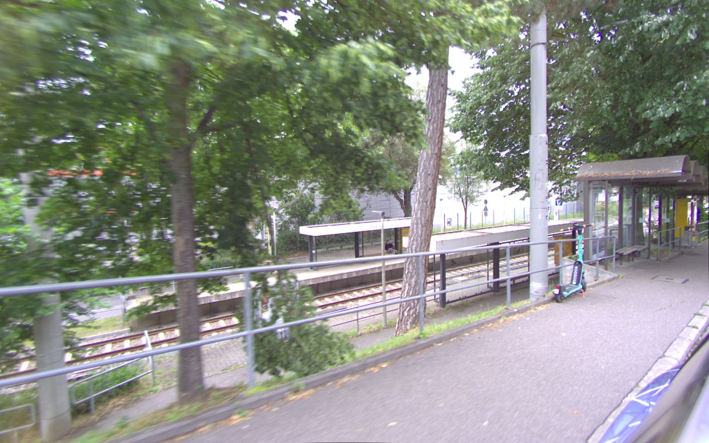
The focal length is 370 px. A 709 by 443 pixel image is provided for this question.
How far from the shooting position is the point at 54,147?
3.93 meters

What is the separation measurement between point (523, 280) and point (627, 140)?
26.6 feet

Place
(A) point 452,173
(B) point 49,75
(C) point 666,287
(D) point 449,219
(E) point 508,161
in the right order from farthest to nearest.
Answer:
(D) point 449,219 → (A) point 452,173 → (E) point 508,161 → (C) point 666,287 → (B) point 49,75

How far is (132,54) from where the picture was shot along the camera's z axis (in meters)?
1.55

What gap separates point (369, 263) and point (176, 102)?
22.3 meters

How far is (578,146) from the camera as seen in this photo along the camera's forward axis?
1602cm

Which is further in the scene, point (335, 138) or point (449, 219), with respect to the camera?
point (449, 219)

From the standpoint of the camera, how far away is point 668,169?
26.0ft

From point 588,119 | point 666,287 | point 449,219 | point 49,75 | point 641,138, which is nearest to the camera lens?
point 49,75

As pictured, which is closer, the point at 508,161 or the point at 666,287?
the point at 666,287

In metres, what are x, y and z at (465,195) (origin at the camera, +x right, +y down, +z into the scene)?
(13.30, -2.38, 42.14)

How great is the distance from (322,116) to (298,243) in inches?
1291

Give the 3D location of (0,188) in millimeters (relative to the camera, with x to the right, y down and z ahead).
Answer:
(-2911, -230, 3053)

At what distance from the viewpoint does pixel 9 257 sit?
3.36m

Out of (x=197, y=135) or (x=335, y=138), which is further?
(x=335, y=138)

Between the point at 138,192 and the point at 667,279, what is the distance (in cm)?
1027

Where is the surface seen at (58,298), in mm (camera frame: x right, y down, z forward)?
(-7333, 1973, 9232)

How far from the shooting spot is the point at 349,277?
77.1ft

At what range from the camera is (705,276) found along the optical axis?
8679mm

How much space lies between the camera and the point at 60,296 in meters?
8.37

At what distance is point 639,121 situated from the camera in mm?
11907

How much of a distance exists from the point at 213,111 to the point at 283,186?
5.59ft

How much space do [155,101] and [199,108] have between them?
1.23ft
